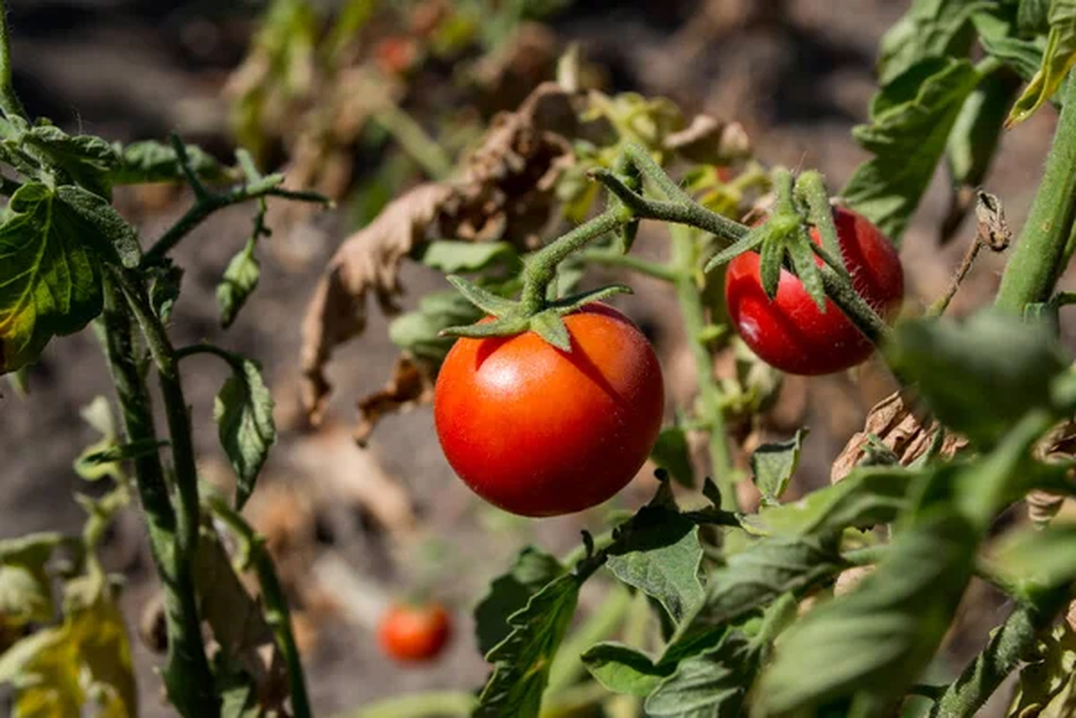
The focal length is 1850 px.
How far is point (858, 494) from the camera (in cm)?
25.1
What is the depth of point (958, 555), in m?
0.23
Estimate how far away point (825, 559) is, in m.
0.27
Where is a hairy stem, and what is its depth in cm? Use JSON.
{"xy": [703, 363], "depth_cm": 39.2}
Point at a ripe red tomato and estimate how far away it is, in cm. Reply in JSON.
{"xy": [551, 413], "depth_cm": 30.5}
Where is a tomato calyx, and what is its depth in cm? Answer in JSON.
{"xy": [522, 316], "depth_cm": 31.6}
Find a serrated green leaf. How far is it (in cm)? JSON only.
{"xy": [906, 142], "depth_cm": 37.7}
